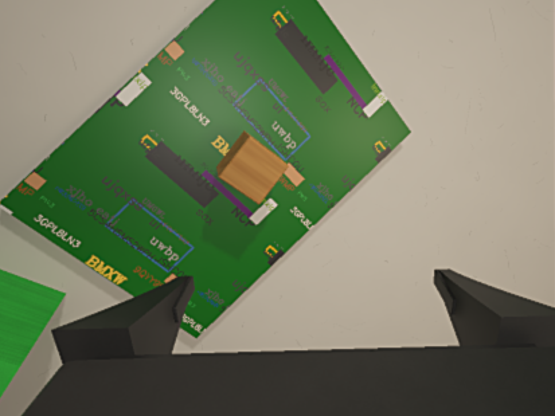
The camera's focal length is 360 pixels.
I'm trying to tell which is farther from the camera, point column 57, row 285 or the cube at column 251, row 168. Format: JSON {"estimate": "point column 57, row 285"}
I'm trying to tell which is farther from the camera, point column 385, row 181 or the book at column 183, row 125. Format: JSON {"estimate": "point column 385, row 181"}
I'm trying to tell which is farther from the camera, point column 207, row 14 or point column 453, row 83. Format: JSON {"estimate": "point column 453, row 83"}
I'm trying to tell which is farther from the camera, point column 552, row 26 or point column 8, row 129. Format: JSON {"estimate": "point column 552, row 26"}
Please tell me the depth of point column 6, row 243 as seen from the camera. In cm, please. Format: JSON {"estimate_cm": 25.9}
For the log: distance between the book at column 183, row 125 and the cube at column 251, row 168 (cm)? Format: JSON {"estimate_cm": 5.7}
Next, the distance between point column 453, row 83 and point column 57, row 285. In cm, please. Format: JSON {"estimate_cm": 33.7}
